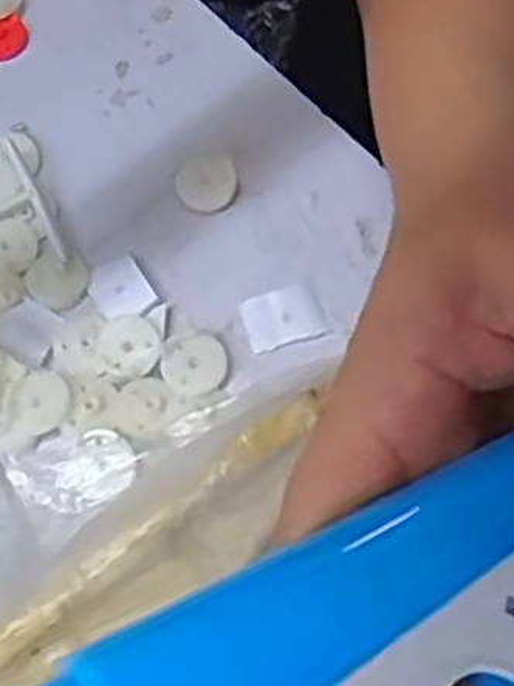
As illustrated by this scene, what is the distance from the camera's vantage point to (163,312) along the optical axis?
0.34 meters

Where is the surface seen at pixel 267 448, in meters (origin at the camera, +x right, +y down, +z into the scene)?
(0.002, 0.030, 0.285)

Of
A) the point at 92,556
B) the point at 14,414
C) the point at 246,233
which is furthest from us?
the point at 246,233

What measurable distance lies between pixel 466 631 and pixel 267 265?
210 millimetres

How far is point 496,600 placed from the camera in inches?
6.36

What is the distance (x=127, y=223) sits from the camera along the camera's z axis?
0.36 metres

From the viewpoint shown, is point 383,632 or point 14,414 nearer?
point 383,632

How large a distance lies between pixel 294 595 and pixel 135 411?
16.6 cm

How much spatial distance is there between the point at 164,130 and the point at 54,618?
0.643ft

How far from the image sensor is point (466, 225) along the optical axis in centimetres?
20.5

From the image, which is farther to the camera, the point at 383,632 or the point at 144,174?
the point at 144,174

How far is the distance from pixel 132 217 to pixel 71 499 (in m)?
0.11

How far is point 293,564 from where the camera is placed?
6.69 inches

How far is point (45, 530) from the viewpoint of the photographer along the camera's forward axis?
30.7cm

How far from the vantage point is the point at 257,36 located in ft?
2.80

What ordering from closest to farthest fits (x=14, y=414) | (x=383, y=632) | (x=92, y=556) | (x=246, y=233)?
(x=383, y=632) < (x=92, y=556) < (x=14, y=414) < (x=246, y=233)

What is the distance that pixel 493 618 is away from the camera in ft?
0.52

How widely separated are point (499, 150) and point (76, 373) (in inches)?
6.77

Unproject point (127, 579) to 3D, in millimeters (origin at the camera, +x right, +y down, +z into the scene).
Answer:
(-38, 67, 277)

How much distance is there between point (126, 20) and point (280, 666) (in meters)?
0.31

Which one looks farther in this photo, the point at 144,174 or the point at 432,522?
the point at 144,174

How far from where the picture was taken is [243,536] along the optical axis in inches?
11.34

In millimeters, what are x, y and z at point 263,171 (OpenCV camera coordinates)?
(3, -68, 366)
